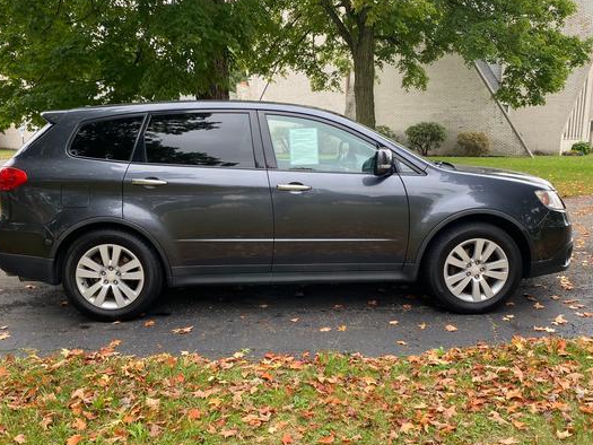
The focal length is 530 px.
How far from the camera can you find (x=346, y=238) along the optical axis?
4.56 meters

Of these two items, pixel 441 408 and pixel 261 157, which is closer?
pixel 441 408

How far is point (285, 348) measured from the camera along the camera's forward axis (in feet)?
13.0

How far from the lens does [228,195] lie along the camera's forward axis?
176 inches

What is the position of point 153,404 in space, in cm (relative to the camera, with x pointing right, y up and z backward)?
(-84, -106, -311)

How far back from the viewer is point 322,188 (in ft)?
14.8

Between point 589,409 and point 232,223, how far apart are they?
2.84 meters

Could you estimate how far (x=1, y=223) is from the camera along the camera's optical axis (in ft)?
14.9

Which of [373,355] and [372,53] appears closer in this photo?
[373,355]

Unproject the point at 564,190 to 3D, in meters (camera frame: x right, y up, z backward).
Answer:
(6.51, 0.78, -13.01)

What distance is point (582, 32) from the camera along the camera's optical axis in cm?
2936

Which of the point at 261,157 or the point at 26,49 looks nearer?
the point at 261,157

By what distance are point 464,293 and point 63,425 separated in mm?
3270

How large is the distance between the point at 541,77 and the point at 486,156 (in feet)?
31.8

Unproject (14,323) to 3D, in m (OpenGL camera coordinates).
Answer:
(-2.43, -0.87, -4.59)

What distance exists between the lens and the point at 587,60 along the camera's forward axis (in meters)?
20.1

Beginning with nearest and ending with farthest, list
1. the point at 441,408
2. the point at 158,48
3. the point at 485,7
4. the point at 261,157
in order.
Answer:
the point at 441,408, the point at 261,157, the point at 158,48, the point at 485,7

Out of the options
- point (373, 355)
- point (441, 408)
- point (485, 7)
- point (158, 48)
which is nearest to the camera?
point (441, 408)

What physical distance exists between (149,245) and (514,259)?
123 inches

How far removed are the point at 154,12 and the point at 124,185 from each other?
5.05 meters

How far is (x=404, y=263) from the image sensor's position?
15.2 ft

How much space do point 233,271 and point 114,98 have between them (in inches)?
240

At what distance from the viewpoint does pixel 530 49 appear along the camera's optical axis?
18198 mm
